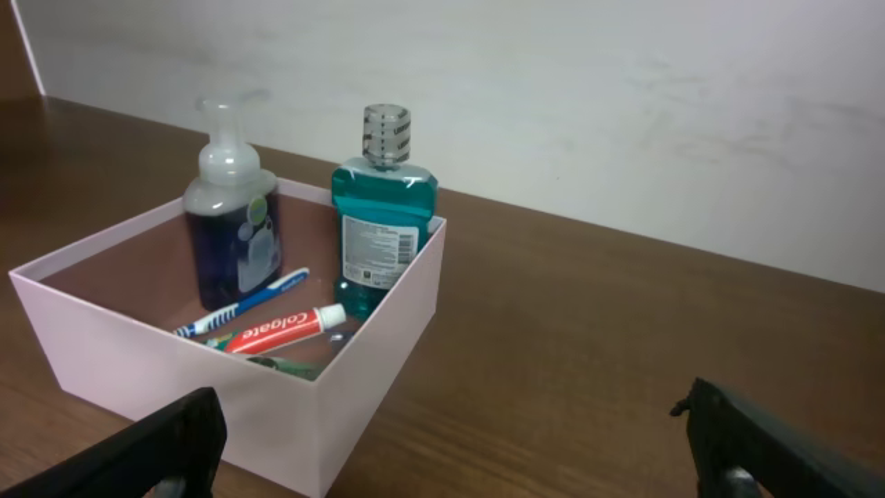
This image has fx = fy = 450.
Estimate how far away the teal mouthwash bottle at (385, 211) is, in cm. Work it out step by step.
Real span: about 7.1 cm
Edge pixels: (338, 211), (433, 211)
Apparent span = 433 - 338 = 95 px
Depth = focal length * real span / apparent span = 450 * 7.1 / 95 = 33.6 cm
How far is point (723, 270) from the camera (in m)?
0.527
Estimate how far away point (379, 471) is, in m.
0.263
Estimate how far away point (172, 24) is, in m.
0.692
